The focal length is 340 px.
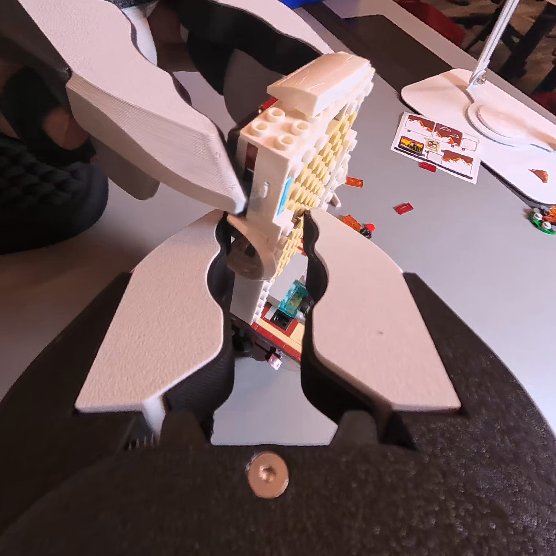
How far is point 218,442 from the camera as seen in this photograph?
21.6cm

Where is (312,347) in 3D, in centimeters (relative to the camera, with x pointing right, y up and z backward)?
(0.7, -1.4, -7.6)

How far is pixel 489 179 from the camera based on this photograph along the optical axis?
37.4 cm

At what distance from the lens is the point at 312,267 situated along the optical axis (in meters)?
0.102

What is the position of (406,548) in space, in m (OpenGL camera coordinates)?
(0.016, -0.033, -0.048)

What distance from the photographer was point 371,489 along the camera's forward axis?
2.08 inches

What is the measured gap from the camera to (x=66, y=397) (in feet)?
0.216

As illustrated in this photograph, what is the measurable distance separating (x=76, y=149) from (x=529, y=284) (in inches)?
14.14

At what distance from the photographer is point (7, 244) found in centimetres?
23.6

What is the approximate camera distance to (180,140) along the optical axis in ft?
0.283

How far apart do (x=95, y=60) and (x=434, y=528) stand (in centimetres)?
12.1

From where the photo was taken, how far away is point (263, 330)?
16.8 centimetres

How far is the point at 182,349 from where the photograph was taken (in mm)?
75

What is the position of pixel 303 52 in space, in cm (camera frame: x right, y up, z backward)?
(1.0, 8.9, -12.4)
